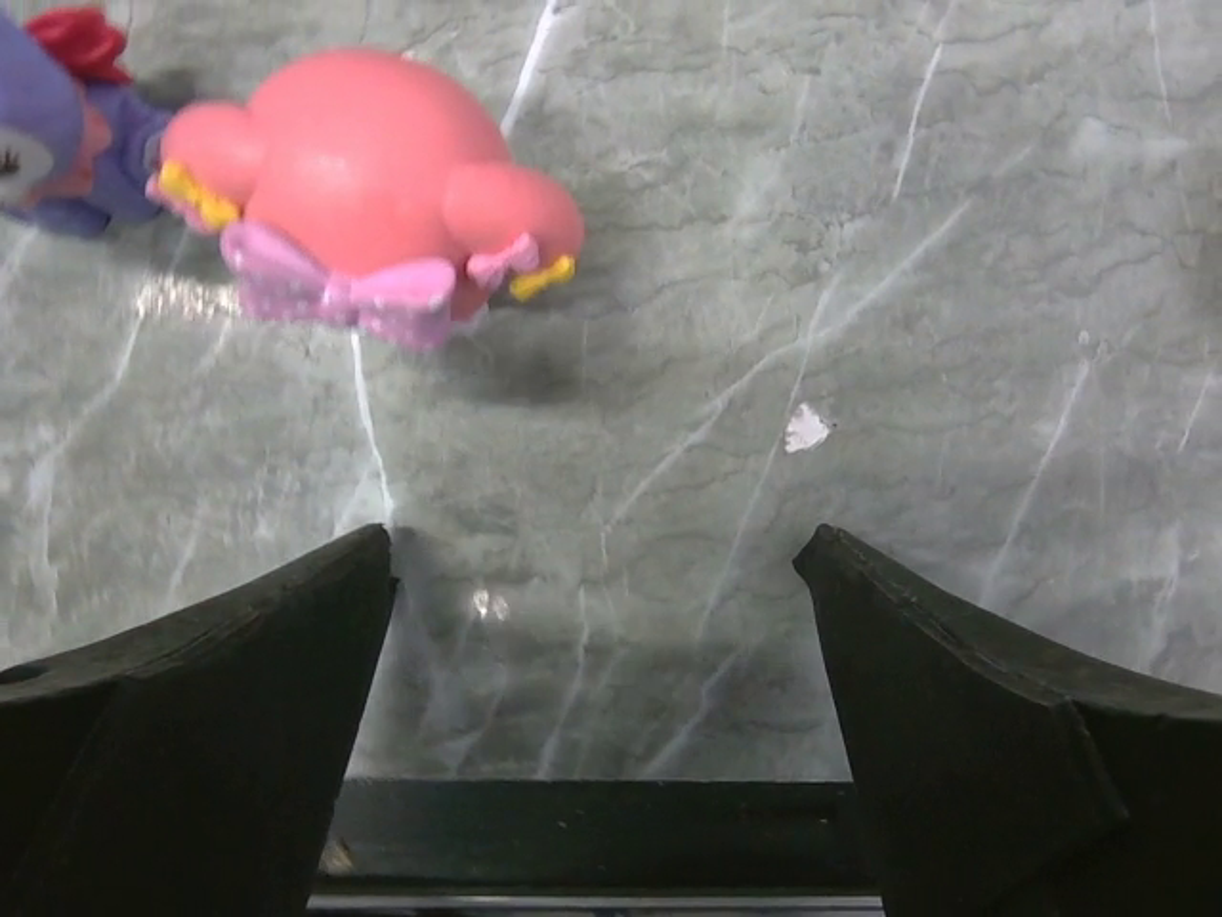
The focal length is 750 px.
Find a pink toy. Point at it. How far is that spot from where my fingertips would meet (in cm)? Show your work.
Where the fingertips would meet: at (598, 547), depth ≈ 14.9 cm
Pink toy: at (363, 191), depth ≈ 9.6 cm
Ahead = object depth − fingertip depth = 9.6 − 14.9 = -5.3 cm
Right of the fingertips ≈ -2.8 cm
Down from the fingertips ≈ -5.2 cm
Distance = √(ahead² + right² + down²) = √((-5.3)² + (-2.8)² + (-5.2)²) = 7.9 cm
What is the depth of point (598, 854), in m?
0.159
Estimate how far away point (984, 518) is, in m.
0.151
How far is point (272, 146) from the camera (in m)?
0.096
